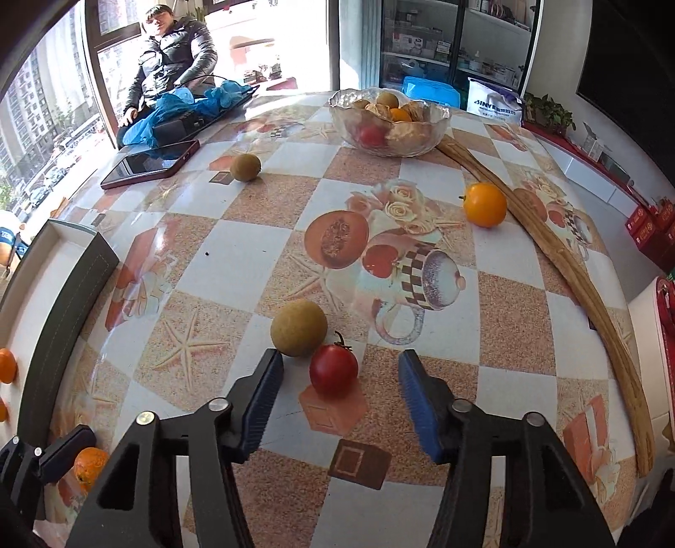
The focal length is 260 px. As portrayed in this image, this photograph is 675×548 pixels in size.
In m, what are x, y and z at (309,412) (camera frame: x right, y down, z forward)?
(-0.014, 0.058, 0.111)

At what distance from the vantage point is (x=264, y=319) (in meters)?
0.137

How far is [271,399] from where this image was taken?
96 mm

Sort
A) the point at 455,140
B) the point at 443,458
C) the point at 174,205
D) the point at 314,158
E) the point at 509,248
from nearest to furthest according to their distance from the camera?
the point at 443,458
the point at 509,248
the point at 174,205
the point at 314,158
the point at 455,140

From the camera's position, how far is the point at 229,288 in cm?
14.8

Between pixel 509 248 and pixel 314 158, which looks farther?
pixel 314 158

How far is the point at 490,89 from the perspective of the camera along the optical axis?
3.034 ft

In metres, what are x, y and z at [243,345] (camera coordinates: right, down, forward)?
(-0.051, 0.030, 0.128)

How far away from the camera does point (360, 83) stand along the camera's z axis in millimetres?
1070

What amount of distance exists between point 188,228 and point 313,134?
0.579ft

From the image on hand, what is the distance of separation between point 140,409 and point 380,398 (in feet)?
0.440

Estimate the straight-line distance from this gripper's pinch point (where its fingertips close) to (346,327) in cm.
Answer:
1.7

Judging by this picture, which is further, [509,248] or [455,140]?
[455,140]

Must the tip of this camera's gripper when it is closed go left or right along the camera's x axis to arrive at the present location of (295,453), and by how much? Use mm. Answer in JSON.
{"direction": "left", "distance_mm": 21}

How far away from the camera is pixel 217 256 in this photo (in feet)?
0.527

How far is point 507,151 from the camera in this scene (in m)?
0.262

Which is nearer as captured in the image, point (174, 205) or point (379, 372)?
point (379, 372)

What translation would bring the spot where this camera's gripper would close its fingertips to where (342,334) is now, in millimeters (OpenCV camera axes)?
(0, -13, 4)

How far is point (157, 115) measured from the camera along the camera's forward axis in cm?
24.5

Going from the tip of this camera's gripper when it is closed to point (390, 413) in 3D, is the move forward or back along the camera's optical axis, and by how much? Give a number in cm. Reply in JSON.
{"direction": "back", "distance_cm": 1.9}

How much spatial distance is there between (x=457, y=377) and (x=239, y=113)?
1.428 ft

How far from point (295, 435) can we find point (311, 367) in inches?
1.36

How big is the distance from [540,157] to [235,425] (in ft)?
1.467

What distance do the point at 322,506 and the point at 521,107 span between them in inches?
66.83

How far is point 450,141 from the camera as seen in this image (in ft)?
0.803

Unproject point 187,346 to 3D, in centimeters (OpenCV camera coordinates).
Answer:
(-8.6, 3.3, 12.6)

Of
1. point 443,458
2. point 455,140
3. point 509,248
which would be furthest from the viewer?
point 455,140
